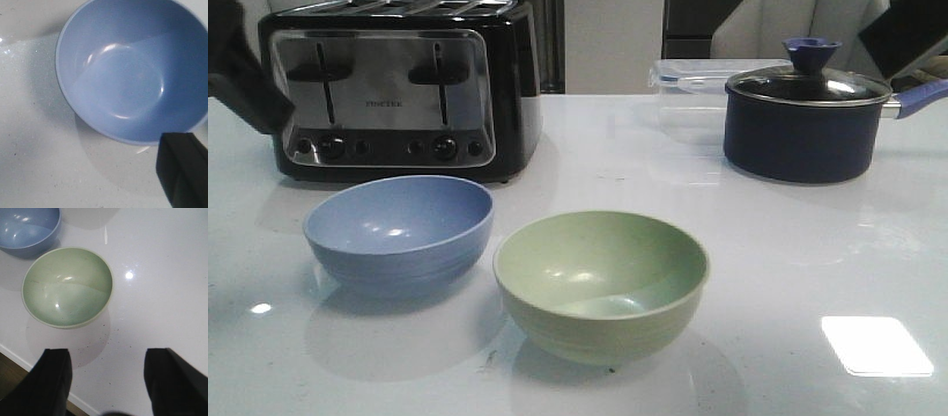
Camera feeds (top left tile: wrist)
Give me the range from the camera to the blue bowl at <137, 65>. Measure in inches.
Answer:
11.4
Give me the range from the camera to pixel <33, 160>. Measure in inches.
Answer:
10.1
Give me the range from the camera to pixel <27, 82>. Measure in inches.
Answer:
10.9
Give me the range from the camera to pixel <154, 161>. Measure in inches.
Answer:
10.7
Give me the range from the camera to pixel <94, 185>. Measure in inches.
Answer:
10.2
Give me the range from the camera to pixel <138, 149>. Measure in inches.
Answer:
10.7
